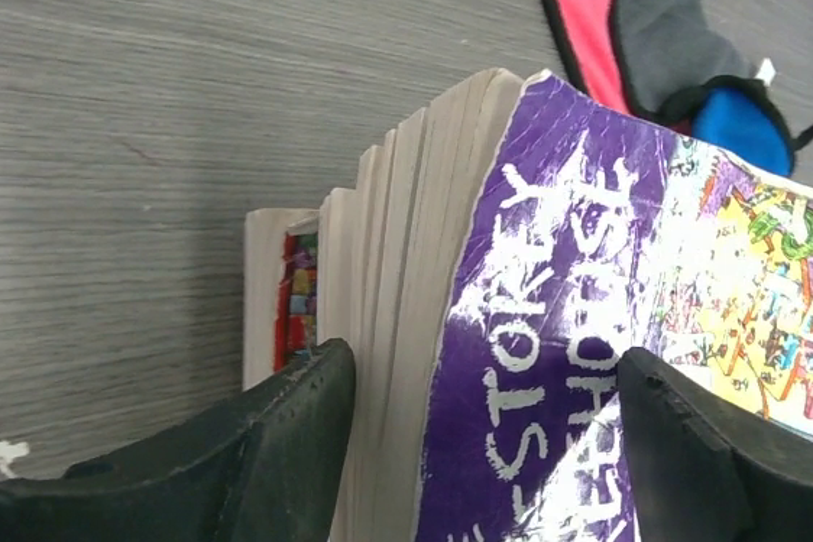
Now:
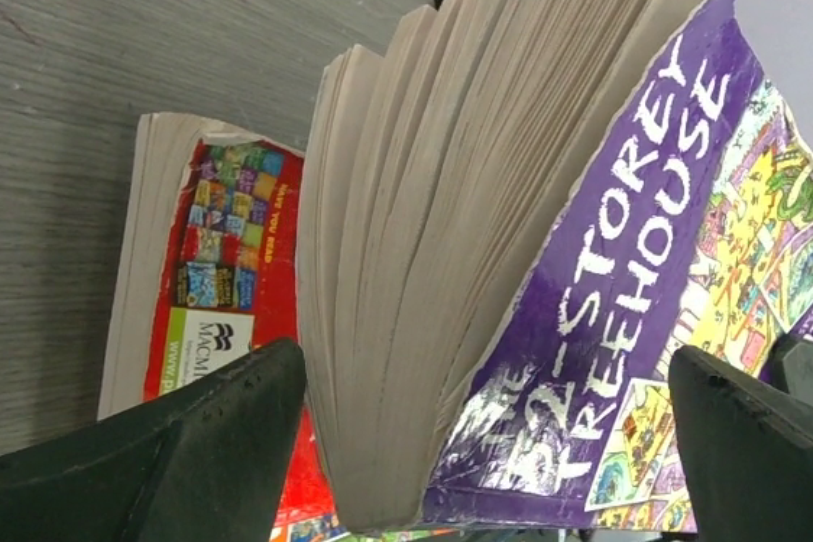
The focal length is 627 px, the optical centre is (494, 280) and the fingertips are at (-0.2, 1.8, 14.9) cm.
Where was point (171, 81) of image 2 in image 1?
[283, 168]
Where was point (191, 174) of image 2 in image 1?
[286, 266]
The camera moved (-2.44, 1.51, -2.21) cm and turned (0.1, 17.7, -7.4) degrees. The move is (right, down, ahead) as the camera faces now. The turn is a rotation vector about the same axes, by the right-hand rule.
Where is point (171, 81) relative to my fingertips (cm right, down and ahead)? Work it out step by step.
Match in image 1: (283, 168)
Lens distortion: small
Corrected for the turn = (283, 168) rotated by (-0.1, -17.7, 7.4) degrees = (55, 105)
Shift in x = 55 - 171 = -116 px
Pixels from centre = 55 - 494 = -439 px
Depth = (focal length × move right - pixels from centre × move ahead) / shift = (627 × (-2.44) - (-439) × (-2.21)) / (-116) = (-1529.88 - 970.19) / (-116) = -2500.07 / (-116) = 21.6 cm
Right of the camera = (x - centre x) × depth / focal length = (171 - 494) × 21.6 / 627 = -11.1 cm
Down from the camera = (y - centre y) × depth / focal length = (81 - 280) × 21.6 / 627 = -6.9 cm
From the fingertips = (right, down, depth) - fingertips = (-11.1, -6.9, 21.6) - (-0.2, 1.8, 14.9) = (-10.9, -8.7, 6.7) cm
Between the fingers? no
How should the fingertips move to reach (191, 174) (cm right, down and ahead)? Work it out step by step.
Match in image 1: (286, 266)
Lens distortion: small
Corrected for the turn = (286, 266) rotated by (-0.1, -17.7, 7.4) degrees = (43, 219)
Shift in x = 43 - 191 = -148 px
Pixels from centre = 43 - 494 = -451 px
Depth = (focal length × move right - pixels from centre × move ahead) / shift = (627 × (-2.44) - (-451) × (-2.21)) / (-148) = (-1529.88 - 996.71) / (-148) = -2526.59 / (-148) = 17.1 cm
Right of the camera = (x - centre x) × depth / focal length = (191 - 494) × 17.1 / 627 = -8.3 cm
Down from the camera = (y - centre y) × depth / focal length = (174 - 280) × 17.1 / 627 = -2.9 cm
From the fingertips = (right, down, depth) - fingertips = (-8.3, -2.9, 17.1) - (-0.2, 1.8, 14.9) = (-8.1, -4.7, 2.2) cm
Between the fingers? no
